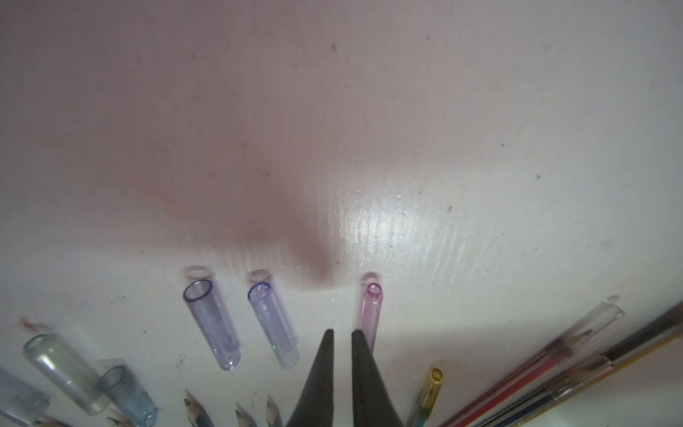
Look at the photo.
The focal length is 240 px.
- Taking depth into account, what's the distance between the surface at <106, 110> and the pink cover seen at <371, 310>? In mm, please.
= 118
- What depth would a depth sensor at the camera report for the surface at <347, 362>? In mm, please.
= 137
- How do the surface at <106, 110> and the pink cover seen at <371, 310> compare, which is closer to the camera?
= surface at <106, 110>
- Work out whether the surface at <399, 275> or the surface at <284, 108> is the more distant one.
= surface at <399, 275>
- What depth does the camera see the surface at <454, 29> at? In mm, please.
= 66
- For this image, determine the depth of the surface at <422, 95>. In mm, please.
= 73
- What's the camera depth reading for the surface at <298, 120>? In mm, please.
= 72
